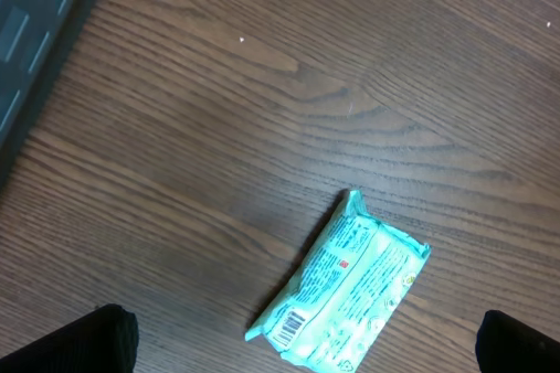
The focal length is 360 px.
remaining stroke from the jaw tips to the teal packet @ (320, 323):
113 millimetres.
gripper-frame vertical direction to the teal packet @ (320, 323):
Down.
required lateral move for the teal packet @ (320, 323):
Right.
